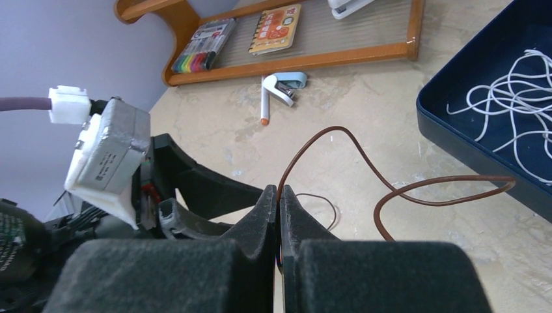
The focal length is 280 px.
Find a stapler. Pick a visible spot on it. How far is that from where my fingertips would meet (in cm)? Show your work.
Where the fingertips would meet: at (278, 190), depth ≈ 15.0 cm
Stapler: at (280, 83), depth ≈ 45.5 cm
Ahead = object depth − fingertip depth = 45.5 − 15.0 = 30.5 cm
Right of the fingertips ≈ 0.1 cm
Down from the fingertips ≈ -14.0 cm
Distance = √(ahead² + right² + down²) = √(30.5² + 0.1² + (-14.0)²) = 33.6 cm
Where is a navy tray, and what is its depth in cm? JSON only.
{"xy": [518, 30], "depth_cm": 32.7}
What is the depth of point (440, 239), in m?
0.293
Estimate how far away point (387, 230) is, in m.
0.320
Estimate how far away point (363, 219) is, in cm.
33.6
